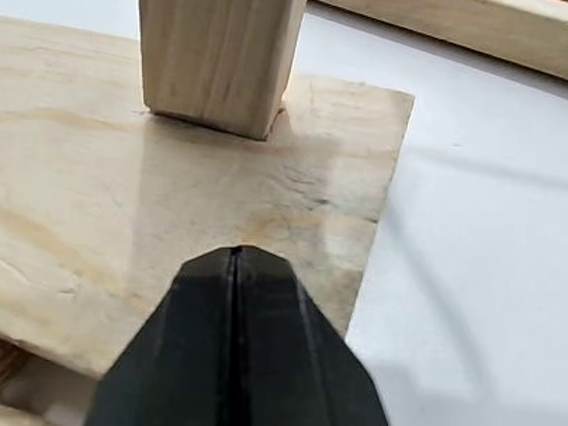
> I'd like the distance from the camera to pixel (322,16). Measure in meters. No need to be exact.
0.20 m.
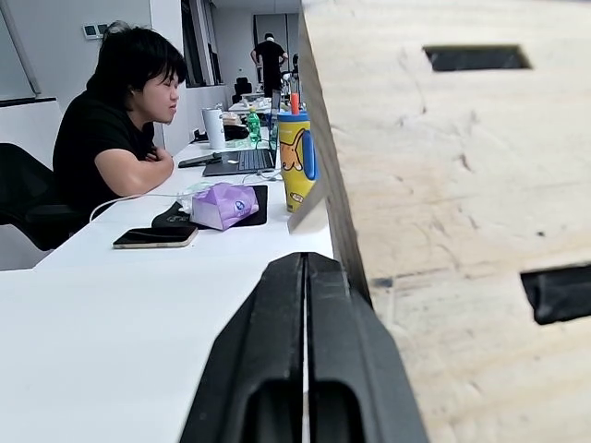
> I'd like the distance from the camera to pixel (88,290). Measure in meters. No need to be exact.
0.42 m.
